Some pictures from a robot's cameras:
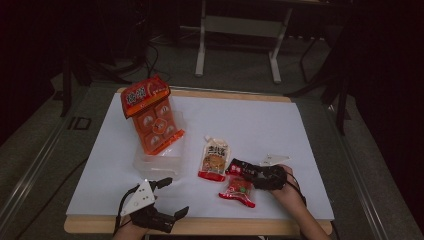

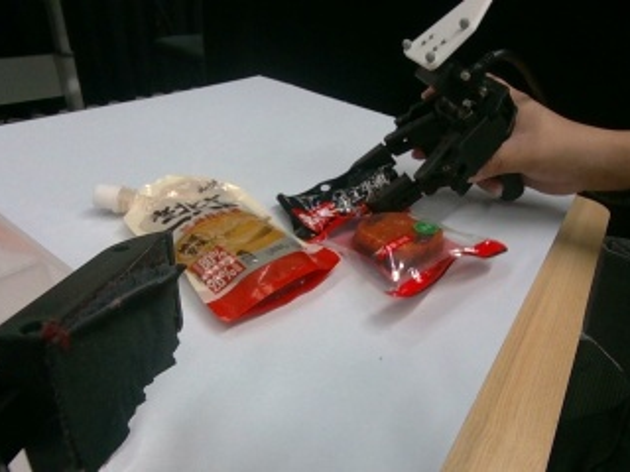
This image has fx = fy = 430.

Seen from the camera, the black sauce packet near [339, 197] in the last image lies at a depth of 0.32 meters.
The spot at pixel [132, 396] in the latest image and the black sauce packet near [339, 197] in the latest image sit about 0.26 meters from each other.
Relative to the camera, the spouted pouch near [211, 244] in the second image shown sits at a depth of 0.27 meters.
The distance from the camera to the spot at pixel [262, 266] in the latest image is 0.25 meters.
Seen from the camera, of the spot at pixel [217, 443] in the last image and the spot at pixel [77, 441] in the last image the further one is the spot at pixel [217, 443] in the last image.
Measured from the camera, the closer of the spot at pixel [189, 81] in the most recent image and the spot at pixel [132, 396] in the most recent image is the spot at pixel [132, 396] in the most recent image.
